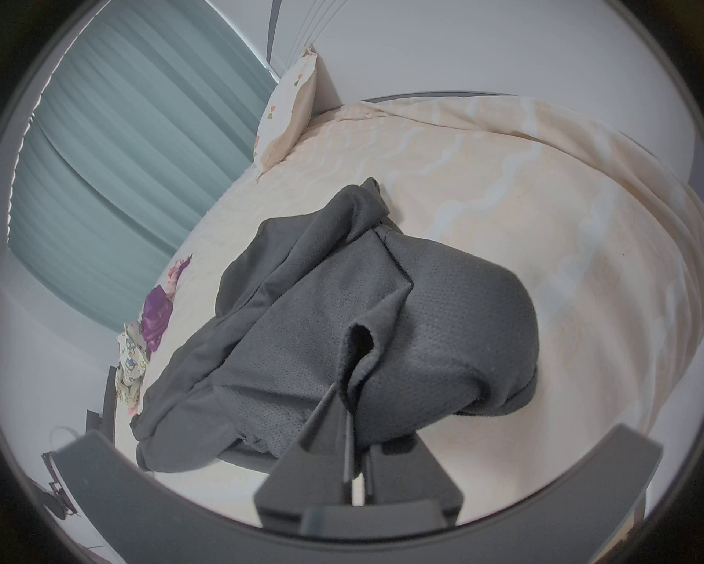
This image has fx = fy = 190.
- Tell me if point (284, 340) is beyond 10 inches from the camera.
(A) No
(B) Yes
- A
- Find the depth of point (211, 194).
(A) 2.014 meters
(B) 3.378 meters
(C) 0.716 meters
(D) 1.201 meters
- D
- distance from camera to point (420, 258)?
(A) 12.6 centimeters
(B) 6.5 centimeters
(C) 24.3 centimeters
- A
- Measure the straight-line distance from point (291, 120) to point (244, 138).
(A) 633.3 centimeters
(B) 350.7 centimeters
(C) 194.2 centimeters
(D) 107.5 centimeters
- D
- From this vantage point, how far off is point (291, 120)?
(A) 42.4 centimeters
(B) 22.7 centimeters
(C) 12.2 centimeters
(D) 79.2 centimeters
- A
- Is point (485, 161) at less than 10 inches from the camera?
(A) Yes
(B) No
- A
